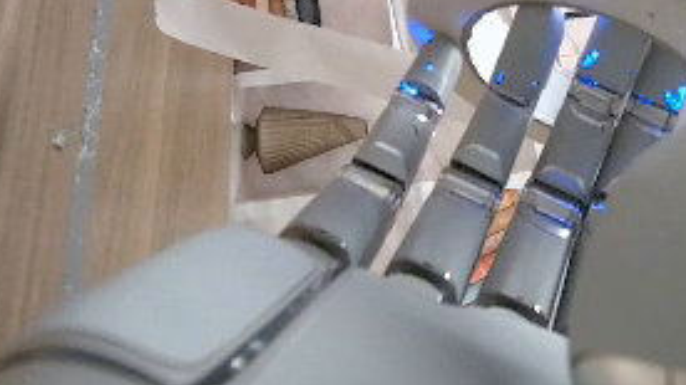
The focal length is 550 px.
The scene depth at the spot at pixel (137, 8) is 48.7 centimetres.
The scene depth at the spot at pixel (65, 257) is 37.7 centimetres.
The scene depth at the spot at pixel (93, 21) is 42.3 centimetres.
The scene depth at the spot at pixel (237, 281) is 7.5 centimetres.
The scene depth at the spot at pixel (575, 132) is 12.2 centimetres.
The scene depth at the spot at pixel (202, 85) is 61.4 centimetres.
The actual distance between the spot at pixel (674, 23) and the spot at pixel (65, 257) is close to 35.4 centimetres.
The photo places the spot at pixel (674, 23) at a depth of 9.9 centimetres.
